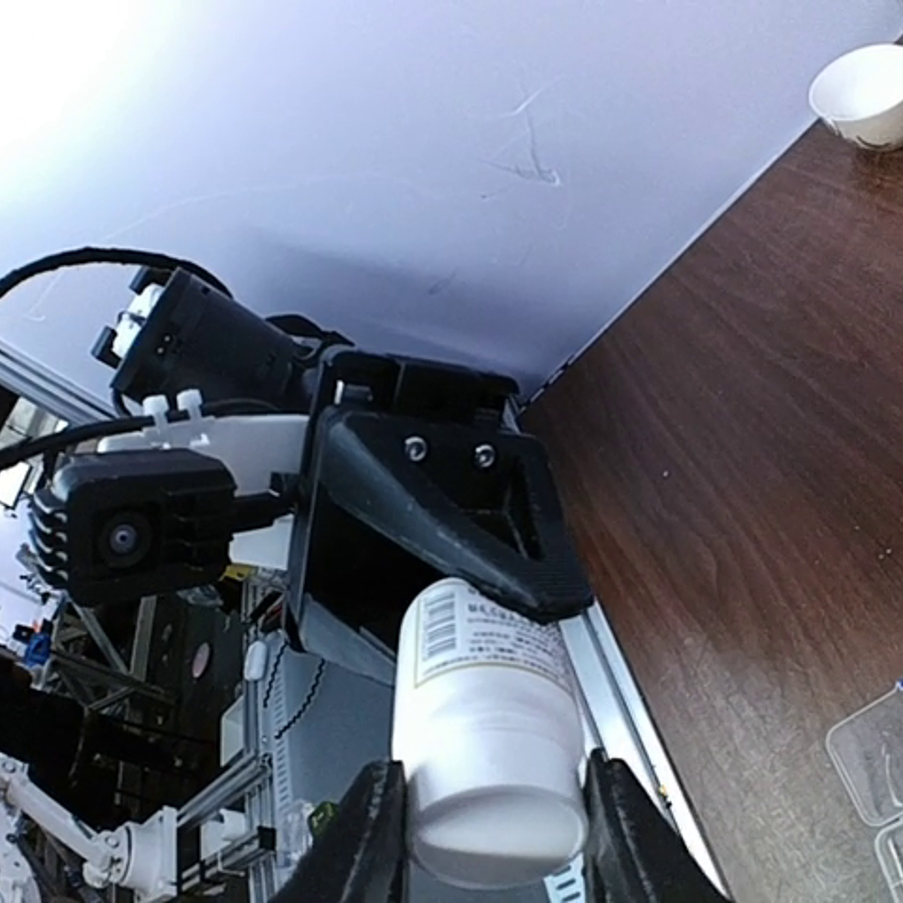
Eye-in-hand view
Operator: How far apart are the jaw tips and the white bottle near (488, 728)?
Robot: 14mm
